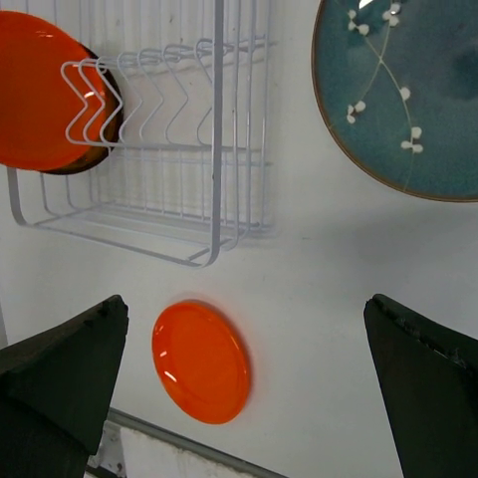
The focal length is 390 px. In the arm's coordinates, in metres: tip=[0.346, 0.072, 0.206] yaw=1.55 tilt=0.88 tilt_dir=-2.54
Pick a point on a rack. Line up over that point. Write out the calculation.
Rack: pixel (175, 194)
Going straight down, the gripper lands at: (397, 234)
Offset right in the picture ~ -0.250 m
Offset up in the picture ~ 0.028 m
Picture right, in the arm's axes = (cos(yaw), sin(yaw)) = (cos(1.55), sin(1.55)) = (0.021, 1.000)
Picture up, in the arm's axes = (-sin(yaw), cos(yaw)) = (-1.000, 0.021)
Move = offset right * picture right + offset up * picture up = -0.250 * (0.021, 1.000) + 0.028 * (-1.000, 0.021) = (-0.033, -0.249) m
New position = tip + move = (0.346, 0.072) + (-0.033, -0.249) = (0.313, -0.177) m
Length of the move = sqrt((-0.033)**2 + (-0.249)**2) = 0.251 m
Lined up before moving (within 0.02 m)? 0.251 >= 0.02, so no
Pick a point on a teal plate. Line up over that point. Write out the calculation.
Teal plate: pixel (440, 94)
Going straight down, the gripper lands at: (397, 234)
Offset right in the picture ~ 0.030 m
Offset up in the picture ~ 0.104 m
Picture right, in the arm's axes = (cos(yaw), sin(yaw)) = (cos(1.55), sin(1.55)) = (0.021, 1.000)
Picture up, in the arm's axes = (-sin(yaw), cos(yaw)) = (-1.000, 0.021)
Move = offset right * picture right + offset up * picture up = 0.030 * (0.021, 1.000) + 0.104 * (-1.000, 0.021) = (-0.103, 0.032) m
New position = tip + move = (0.346, 0.072) + (-0.103, 0.032) = (0.243, 0.104) m
Length of the move = sqrt((-0.103)**2 + 0.032**2) = 0.108 m
Lined up before moving (within 0.02 m)? 0.108 >= 0.02, so no
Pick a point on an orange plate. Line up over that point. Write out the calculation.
Orange plate: pixel (199, 354)
Going straight down, the gripper lands at: (397, 234)
Offset right in the picture ~ -0.221 m
Offset up in the picture ~ -0.162 m
Picture right, in the arm's axes = (cos(yaw), sin(yaw)) = (cos(1.55), sin(1.55)) = (0.021, 1.000)
Picture up, in the arm's axes = (-sin(yaw), cos(yaw)) = (-1.000, 0.021)
Move = offset right * picture right + offset up * picture up = -0.221 * (0.021, 1.000) + (-0.162) * (-1.000, 0.021) = (0.157, -0.224) m
New position = tip + move = (0.346, 0.072) + (0.157, -0.224) = (0.503, -0.152) m
Length of the move = sqrt(0.157**2 + (-0.224)**2) = 0.274 m
Lined up before moving (within 0.02 m)? 0.274 >= 0.02, so no
